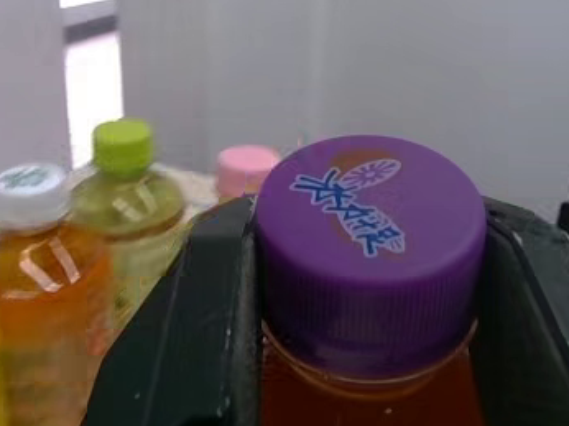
- i wonder if the yellow cap is wider than 70 millimeters
- nope
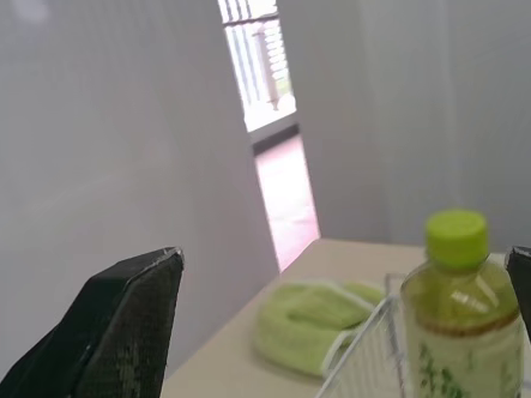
- i wonder if the green cap is wider than 10 millimeters
- yep
